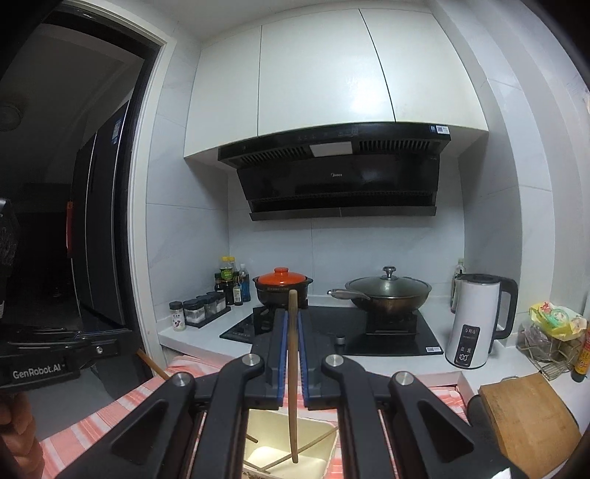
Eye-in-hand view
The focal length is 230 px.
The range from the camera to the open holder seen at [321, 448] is 25.3 centimeters.
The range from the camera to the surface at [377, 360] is 56.4 centimeters.
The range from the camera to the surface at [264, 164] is 92.8 centimeters.
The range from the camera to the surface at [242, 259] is 125.9 centimeters.
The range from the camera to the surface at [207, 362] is 64.0 centimeters.
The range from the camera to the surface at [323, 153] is 83.2 centimeters.
